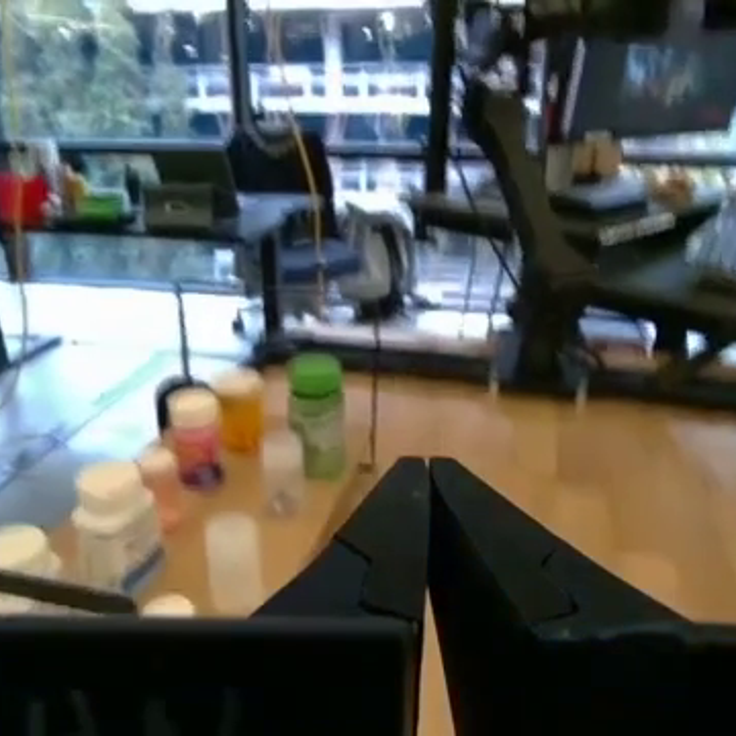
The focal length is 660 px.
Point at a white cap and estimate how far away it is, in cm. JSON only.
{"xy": [109, 487], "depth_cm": 42.2}
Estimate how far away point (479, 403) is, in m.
0.799
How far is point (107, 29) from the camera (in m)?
2.797
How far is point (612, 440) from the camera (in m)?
0.715
